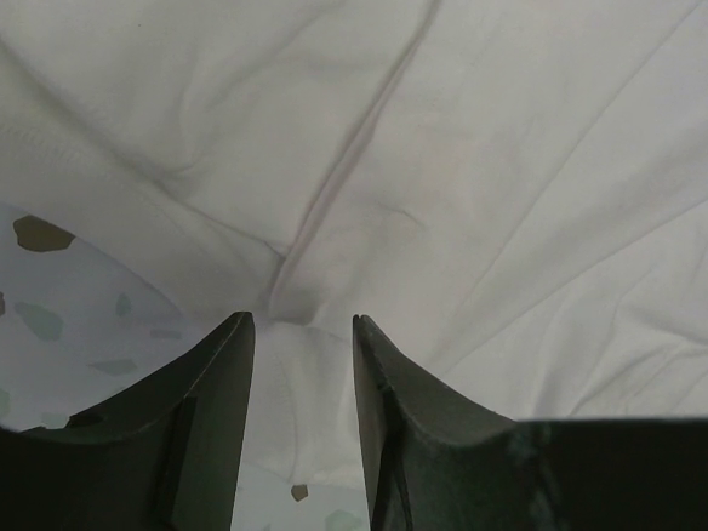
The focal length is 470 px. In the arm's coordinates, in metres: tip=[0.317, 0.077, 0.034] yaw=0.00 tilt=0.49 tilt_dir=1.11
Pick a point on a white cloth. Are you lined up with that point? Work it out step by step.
White cloth: pixel (447, 146)
Spot straight below the gripper: (288, 287)
Gap right in the picture ~ 0.058 m
Gap up in the picture ~ 0.048 m
Picture right, in the arm's axes = (cos(yaw), sin(yaw)) = (cos(0.00), sin(0.00)) = (1.000, 0.000)
Picture up, in the arm's axes = (-sin(yaw), cos(yaw)) = (0.000, 1.000)
Move = gap right * picture right + gap up * picture up = 0.058 * (1.000, 0.000) + 0.048 * (0.000, 1.000) = (0.058, 0.048) m
Target = tip + move = (0.317, 0.077) + (0.058, 0.048) = (0.375, 0.125) m
Length of the move = sqrt(0.058**2 + 0.048**2) = 0.075 m
Lined up (within 0.02 m)? 0.075 >= 0.02, so no
